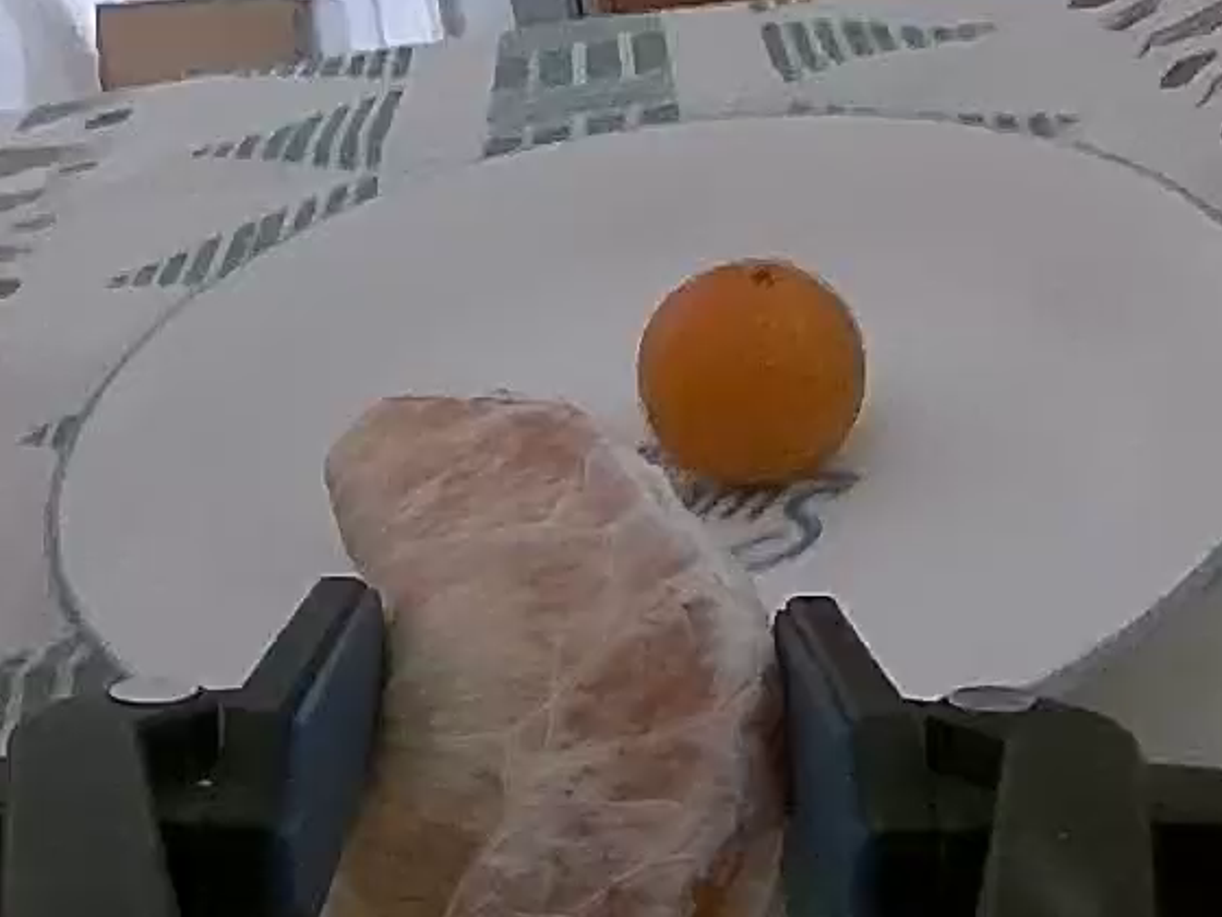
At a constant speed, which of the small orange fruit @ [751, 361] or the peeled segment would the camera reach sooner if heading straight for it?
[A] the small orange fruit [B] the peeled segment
B
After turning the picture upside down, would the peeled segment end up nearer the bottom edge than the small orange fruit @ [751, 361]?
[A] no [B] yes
A
